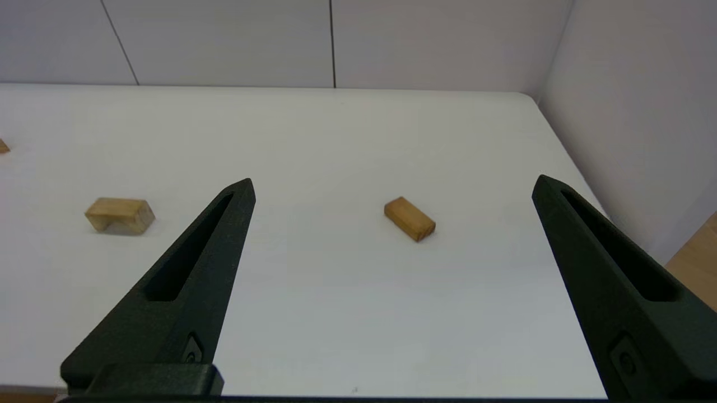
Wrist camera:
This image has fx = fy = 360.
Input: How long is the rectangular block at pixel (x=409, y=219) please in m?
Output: About 0.062m.
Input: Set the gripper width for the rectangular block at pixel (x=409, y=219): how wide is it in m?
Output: Looks like 0.032m.
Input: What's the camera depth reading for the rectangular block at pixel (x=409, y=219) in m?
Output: 0.409m from the camera.
